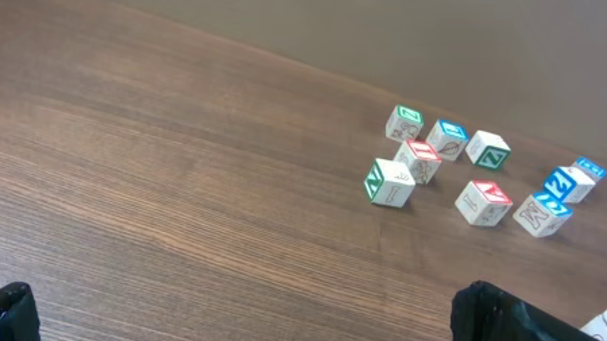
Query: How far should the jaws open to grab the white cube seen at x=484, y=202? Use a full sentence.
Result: From the image, the width of the white cube seen at x=484, y=202 is estimated at 42 mm.
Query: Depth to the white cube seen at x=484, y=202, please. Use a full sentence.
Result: The white cube seen at x=484, y=202 sits 389 mm from the camera.
